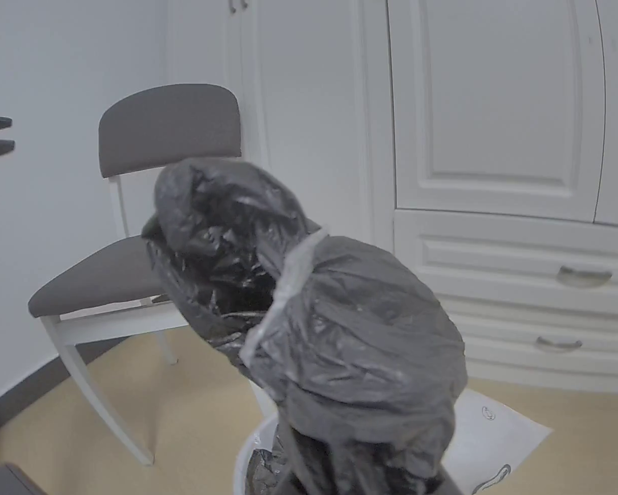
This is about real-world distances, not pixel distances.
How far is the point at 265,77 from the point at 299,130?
0.580ft

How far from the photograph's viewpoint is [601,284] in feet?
0.988

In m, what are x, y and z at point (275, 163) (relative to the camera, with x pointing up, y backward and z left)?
(0.214, -0.665, 0.090)

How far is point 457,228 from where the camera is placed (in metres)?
0.453

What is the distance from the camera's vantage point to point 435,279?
1.677 ft

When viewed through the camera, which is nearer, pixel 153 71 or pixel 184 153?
pixel 184 153

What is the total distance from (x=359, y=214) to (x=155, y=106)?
588 mm

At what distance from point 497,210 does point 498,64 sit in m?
0.270

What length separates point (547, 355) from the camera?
0.413 m

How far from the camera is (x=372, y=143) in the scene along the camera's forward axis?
1.668 feet

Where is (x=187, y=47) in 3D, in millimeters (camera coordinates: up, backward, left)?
(648, -719, 426)

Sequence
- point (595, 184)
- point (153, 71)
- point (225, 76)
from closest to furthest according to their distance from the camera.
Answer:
point (595, 184) → point (225, 76) → point (153, 71)

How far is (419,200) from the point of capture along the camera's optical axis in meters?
0.490

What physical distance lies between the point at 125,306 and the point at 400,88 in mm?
594

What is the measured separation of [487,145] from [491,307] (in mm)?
338

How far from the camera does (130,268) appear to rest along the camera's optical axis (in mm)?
389

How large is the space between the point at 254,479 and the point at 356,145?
59.7 centimetres

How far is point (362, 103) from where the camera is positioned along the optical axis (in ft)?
1.609

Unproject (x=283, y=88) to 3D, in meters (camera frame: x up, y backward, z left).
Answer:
(0.378, -0.580, 0.073)

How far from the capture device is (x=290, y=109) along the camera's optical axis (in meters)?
0.588

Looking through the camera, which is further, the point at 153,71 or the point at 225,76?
the point at 153,71

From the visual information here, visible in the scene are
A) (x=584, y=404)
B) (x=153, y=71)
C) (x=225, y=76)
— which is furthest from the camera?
(x=153, y=71)

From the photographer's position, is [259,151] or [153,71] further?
[153,71]
